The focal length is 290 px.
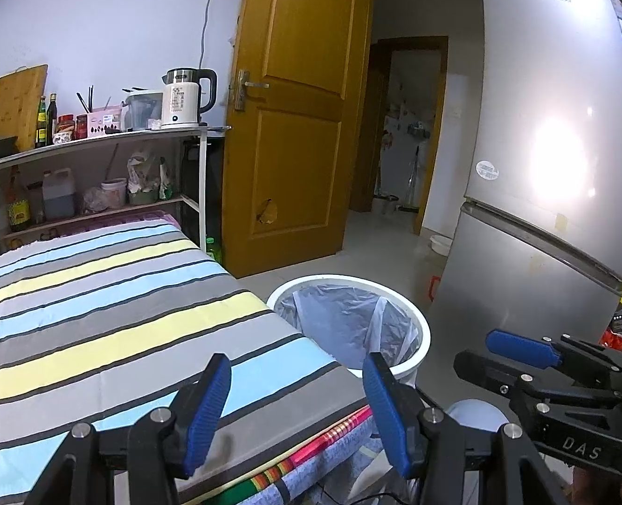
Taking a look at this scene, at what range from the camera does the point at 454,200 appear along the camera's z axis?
7.476 ft

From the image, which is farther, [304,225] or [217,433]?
[304,225]

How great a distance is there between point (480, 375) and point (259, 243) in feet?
4.38

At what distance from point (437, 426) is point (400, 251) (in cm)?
215.3

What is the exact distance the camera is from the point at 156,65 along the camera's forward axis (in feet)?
3.42

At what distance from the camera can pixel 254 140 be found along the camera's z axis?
1183mm

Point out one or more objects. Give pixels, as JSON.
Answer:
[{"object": "silver fridge", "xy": [547, 206]}]

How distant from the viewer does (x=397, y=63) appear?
267.6 cm

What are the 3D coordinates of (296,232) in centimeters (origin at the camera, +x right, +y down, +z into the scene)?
(-7.9, -10.7, 154.9)

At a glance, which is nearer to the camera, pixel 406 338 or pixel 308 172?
pixel 406 338

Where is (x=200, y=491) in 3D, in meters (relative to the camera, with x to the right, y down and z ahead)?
(-0.063, 0.137, 0.114)

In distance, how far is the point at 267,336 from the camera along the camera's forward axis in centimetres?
27.7

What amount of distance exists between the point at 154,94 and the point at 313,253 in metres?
1.21

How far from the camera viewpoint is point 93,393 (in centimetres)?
16.5

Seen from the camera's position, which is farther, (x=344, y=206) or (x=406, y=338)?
(x=344, y=206)

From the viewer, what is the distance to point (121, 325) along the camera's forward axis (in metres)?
0.25

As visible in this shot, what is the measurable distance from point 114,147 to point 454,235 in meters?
1.45

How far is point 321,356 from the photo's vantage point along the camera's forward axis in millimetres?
260
